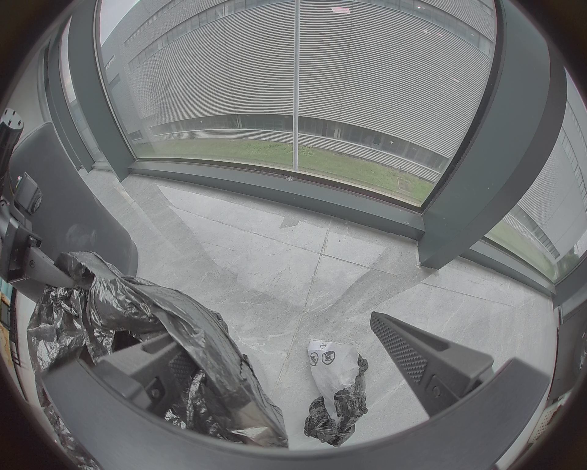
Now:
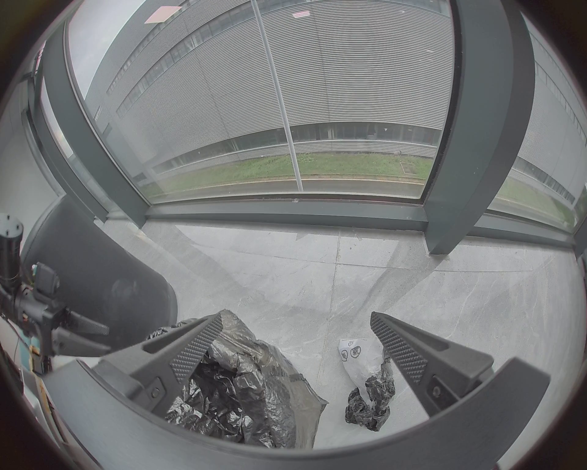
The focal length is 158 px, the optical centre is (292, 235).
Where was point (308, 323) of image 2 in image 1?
[278, 314]
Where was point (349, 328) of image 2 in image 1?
[323, 328]
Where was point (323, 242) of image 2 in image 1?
[310, 228]
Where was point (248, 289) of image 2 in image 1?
[217, 263]
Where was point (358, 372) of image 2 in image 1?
[327, 381]
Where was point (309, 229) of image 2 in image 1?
[298, 211]
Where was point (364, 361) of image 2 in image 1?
[337, 371]
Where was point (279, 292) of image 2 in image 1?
[251, 274]
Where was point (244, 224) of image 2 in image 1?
[228, 194]
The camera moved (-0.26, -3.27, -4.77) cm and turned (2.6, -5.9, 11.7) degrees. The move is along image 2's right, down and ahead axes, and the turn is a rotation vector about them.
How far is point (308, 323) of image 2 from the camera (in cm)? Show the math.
Same point in image 1: (278, 314)
Lens distortion: too large to triangulate
Depth by eye ≈ 32.4 cm
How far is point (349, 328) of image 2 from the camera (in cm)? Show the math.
Same point in image 1: (323, 328)
Lens distortion: too large to triangulate
Depth by eye ≈ 30.0 cm
